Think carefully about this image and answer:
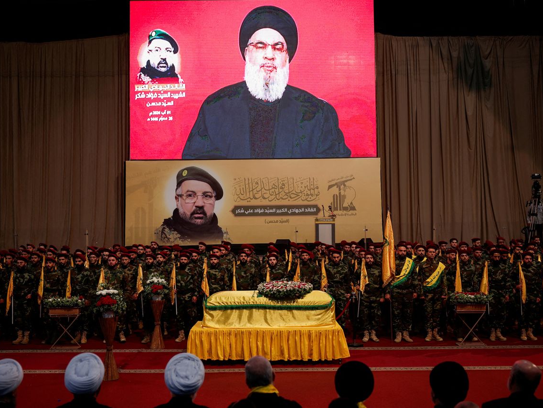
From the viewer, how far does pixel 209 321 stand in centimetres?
795

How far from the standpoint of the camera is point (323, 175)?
15695 mm

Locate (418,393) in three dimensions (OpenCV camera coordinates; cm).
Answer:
(173, 223, 636)

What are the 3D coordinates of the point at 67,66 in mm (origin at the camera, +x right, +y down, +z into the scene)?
(-6661, -4493, 17660)

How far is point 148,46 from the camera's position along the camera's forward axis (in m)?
16.6

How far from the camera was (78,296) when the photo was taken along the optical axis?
9400mm

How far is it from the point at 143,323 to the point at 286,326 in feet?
13.6

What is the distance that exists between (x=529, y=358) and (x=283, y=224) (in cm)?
849

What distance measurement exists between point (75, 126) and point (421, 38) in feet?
38.1

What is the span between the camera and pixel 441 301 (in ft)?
32.4

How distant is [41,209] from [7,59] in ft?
16.8

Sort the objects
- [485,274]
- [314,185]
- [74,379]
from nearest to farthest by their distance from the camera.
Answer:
[74,379] < [485,274] < [314,185]

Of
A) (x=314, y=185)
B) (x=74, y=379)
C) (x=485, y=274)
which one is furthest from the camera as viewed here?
(x=314, y=185)

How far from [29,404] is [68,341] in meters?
3.86

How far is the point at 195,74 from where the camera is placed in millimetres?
16564

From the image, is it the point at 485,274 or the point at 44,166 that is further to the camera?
the point at 44,166

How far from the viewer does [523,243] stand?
13903 millimetres

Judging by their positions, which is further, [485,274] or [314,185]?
[314,185]

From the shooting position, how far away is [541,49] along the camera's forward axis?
57.8 ft

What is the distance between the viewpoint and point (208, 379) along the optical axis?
718 centimetres

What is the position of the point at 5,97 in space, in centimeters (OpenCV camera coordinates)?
(-872, -350, 1775)

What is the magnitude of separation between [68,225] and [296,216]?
747cm

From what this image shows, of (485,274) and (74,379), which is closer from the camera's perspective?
(74,379)
